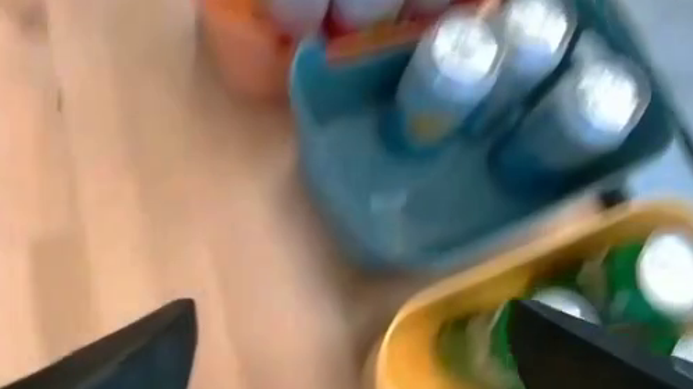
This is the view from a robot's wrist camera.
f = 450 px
Q1. Could you tell me the width of the can at pixel (448, 78)?
A1. approx. 6 cm

Q2. How far away does the can at pixel (448, 78) sit from the point where this was shot?
A2. approx. 32 cm

Q3. I'd like the distance from the camera to the blue bin at pixel (420, 214).
A3. approx. 42 cm

